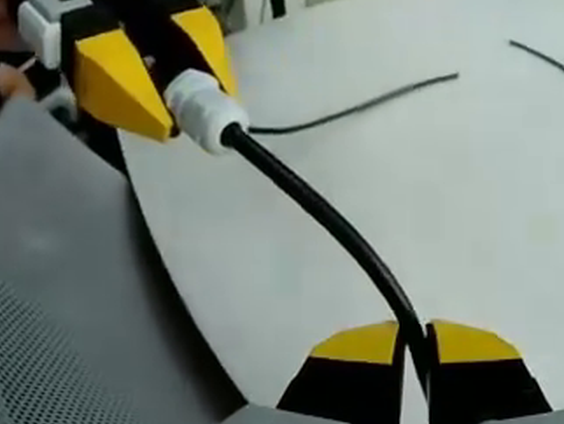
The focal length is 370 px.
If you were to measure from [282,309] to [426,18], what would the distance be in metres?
0.560

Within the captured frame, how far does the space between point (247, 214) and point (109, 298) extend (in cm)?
14.9

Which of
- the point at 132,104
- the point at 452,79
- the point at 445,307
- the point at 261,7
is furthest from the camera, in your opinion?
the point at 261,7

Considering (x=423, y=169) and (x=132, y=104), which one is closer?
(x=132, y=104)

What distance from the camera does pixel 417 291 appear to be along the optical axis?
0.260m

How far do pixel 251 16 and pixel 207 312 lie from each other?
2.011 meters

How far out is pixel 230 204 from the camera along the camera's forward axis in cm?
35.3

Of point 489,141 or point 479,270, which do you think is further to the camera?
point 489,141

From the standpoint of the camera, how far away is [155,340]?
0.276 meters

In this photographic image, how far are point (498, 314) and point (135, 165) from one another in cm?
39.8

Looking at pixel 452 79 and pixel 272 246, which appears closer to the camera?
pixel 272 246

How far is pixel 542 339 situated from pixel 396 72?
1.239ft

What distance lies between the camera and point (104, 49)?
0.388 feet

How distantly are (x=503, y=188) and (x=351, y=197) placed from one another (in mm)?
144

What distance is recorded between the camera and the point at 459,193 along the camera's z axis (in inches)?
12.09

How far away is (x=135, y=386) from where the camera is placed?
231 millimetres

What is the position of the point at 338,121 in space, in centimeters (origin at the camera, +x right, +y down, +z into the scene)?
(6.3, -10.1, 40.2)

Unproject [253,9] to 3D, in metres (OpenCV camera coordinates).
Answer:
(-0.227, -1.113, 1.888)

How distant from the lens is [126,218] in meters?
0.372

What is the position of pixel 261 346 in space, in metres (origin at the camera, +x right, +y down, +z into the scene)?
(-0.020, 0.097, 0.261)

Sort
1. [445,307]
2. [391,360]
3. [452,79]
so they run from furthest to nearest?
[452,79], [445,307], [391,360]

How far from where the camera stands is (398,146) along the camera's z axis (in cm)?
36.2

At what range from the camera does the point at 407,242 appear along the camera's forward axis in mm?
289
